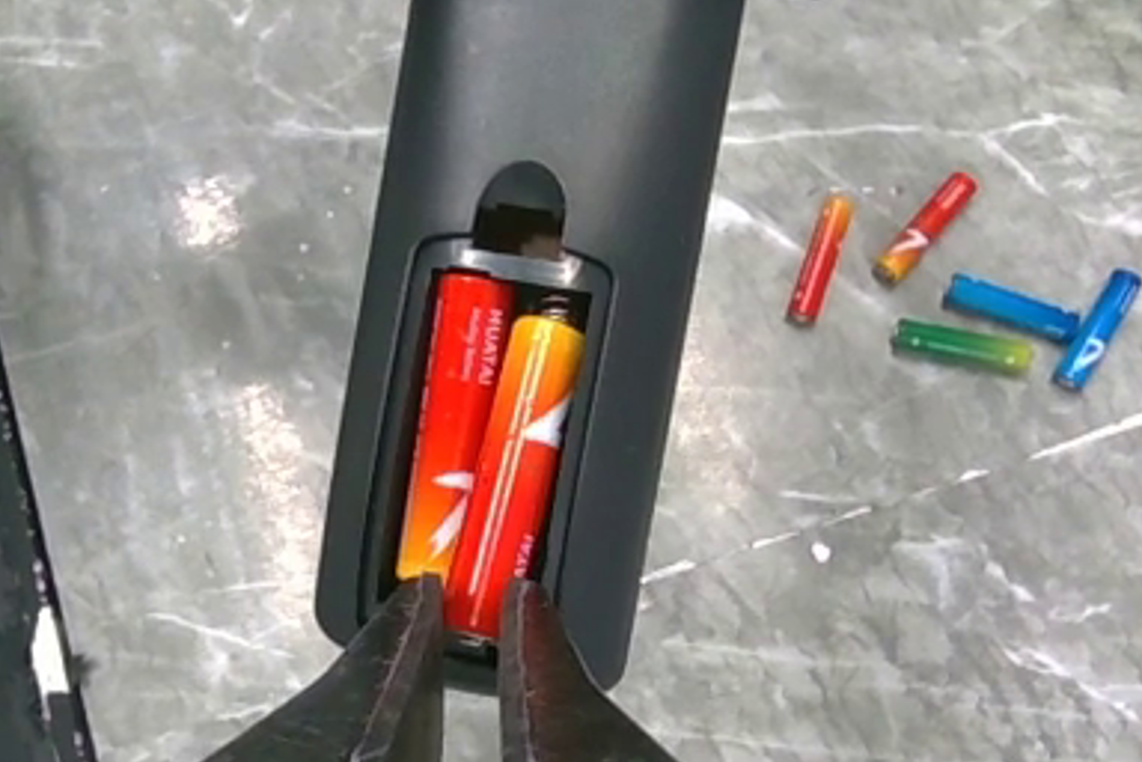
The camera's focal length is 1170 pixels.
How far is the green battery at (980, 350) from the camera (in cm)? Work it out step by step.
Physical span ≈ 4.5 cm
Opposite edges: (893, 335), (1030, 359)
Span in pixels = √((1030 − 893)² + (359 − 335)²) = 139 px
Depth = focal length × physical span / span in pixels = 1170 × 4.5 / 139 = 37.9 cm
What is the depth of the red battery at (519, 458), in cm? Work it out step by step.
Physical span ≈ 4.5 cm
Opposite edges: (475, 634), (559, 306)
Span in pixels = √((559 − 475)² + (634 − 306)²) = 339 px
Depth = focal length × physical span / span in pixels = 1170 × 4.5 / 339 = 15.5 cm
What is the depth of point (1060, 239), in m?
0.397
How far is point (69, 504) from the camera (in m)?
0.414
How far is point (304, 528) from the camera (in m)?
0.405
